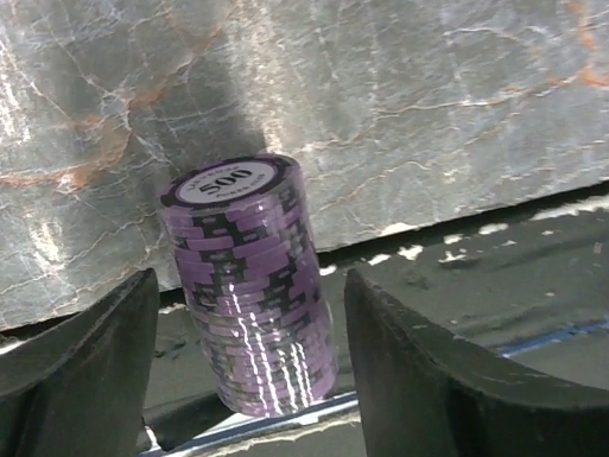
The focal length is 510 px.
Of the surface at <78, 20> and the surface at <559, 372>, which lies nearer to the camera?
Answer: That's the surface at <78, 20>.
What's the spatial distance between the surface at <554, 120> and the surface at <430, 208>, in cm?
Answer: It's about 5.3 centimetres.
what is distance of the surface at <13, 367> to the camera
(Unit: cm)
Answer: Maybe 7.8 centimetres.
